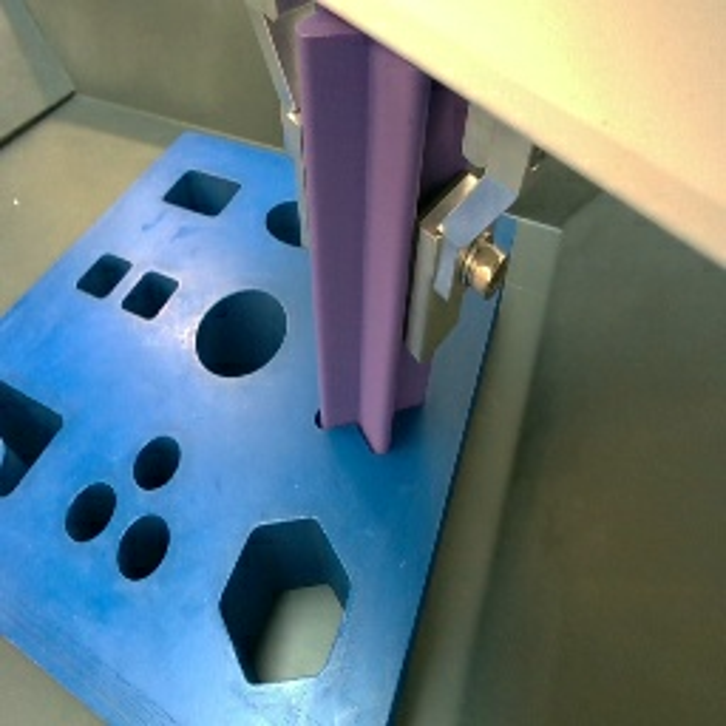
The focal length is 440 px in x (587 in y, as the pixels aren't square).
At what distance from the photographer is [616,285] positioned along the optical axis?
0.22 m

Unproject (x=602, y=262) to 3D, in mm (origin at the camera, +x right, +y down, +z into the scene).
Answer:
(138, -42, 245)

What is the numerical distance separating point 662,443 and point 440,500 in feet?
0.26

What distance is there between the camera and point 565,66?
0.07 m

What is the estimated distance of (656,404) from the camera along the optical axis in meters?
0.17

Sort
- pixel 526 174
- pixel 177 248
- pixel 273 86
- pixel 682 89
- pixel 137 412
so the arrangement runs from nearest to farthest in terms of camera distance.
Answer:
pixel 682 89 → pixel 526 174 → pixel 137 412 → pixel 177 248 → pixel 273 86

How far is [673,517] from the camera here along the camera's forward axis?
14.0 centimetres

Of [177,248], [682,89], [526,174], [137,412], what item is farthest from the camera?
[177,248]

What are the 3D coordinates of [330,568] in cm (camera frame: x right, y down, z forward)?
(-1.0, 6.1, 17.4)

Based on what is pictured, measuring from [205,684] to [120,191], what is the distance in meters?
0.34

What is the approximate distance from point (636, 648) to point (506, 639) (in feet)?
0.16

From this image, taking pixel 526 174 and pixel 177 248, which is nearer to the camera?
pixel 526 174

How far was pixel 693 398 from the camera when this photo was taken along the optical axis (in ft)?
0.51

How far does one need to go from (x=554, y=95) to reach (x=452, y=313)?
6.7 centimetres

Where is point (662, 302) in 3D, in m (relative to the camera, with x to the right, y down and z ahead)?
(0.135, -0.020, 0.192)

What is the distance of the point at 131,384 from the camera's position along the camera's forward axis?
19.5 cm

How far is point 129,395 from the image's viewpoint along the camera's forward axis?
0.19 meters

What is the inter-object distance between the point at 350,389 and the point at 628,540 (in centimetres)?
10.3

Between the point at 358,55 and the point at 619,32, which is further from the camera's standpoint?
the point at 358,55

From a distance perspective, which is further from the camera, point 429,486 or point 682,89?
point 429,486

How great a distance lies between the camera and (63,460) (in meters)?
0.18

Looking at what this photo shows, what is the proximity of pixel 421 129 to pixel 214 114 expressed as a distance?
1.220 feet

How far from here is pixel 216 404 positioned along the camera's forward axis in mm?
187
